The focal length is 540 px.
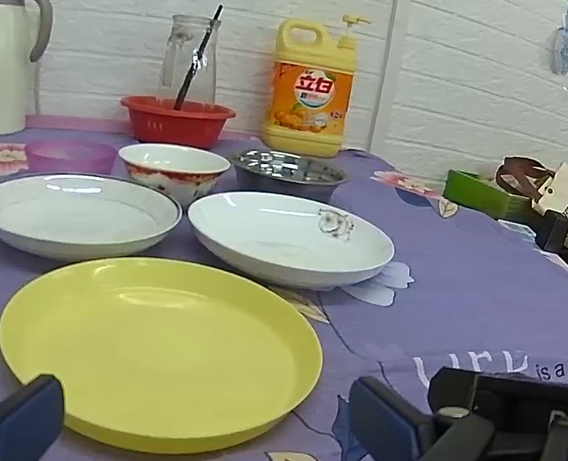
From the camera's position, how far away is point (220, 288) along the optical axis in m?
0.359

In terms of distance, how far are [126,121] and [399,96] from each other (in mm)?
552

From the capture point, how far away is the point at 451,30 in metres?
1.069

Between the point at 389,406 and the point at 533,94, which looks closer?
the point at 389,406

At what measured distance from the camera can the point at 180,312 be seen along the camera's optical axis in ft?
1.123

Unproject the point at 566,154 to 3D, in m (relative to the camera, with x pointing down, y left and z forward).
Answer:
(-0.207, -0.762, 1.303)

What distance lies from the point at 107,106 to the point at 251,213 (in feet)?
1.722

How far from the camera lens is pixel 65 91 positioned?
0.868m

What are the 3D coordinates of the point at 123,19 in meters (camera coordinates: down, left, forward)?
(-0.369, 0.270, 0.859)

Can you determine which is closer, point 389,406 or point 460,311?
point 389,406

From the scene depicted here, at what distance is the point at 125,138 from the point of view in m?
0.833

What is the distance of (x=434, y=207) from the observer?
72.6 centimetres

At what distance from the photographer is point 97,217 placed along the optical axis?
1.491 ft

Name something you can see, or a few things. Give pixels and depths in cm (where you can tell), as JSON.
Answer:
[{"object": "glass pitcher", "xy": [184, 60]}, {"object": "yellow dish-soap jug", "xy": [310, 90], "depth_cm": 90.2}, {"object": "yellow plate", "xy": [157, 351], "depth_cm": 29.5}]

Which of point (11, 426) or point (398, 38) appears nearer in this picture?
point (11, 426)

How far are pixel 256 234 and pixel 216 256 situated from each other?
0.063 metres

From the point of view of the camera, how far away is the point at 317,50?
885mm

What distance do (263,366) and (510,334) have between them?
0.722ft
